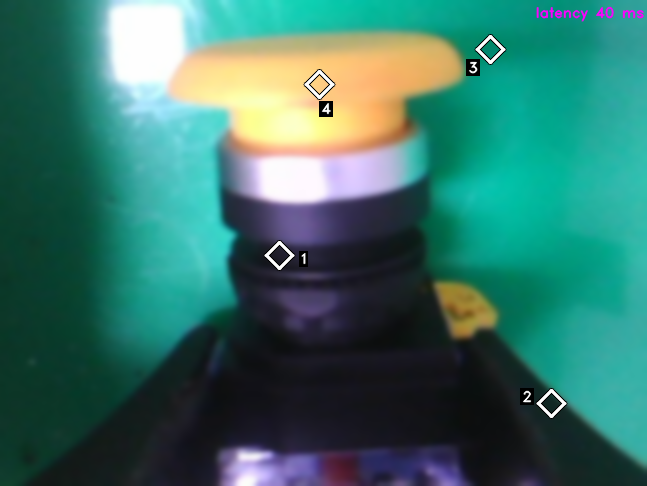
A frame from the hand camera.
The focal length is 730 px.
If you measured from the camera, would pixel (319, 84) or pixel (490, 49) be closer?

Pixel (319, 84).

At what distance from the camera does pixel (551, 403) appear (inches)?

Around 3.4 inches.

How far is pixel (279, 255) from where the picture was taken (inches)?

Around 3.6 inches.

